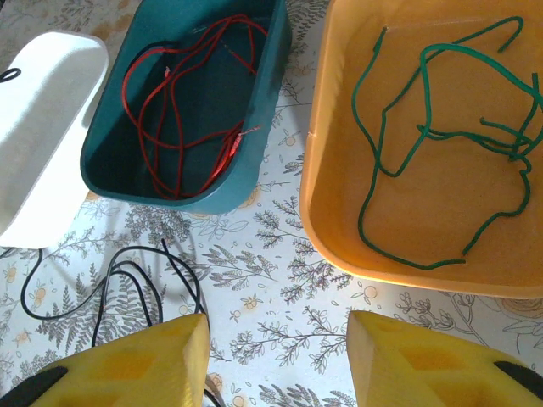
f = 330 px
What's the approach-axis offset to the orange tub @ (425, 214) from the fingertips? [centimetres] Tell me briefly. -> Something like 14.8 cm.
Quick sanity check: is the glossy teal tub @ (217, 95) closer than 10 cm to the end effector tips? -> No
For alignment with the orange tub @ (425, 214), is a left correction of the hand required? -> No
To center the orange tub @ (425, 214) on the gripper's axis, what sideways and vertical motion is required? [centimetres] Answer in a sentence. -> Shift 11.2 cm to the right and 3.9 cm down.
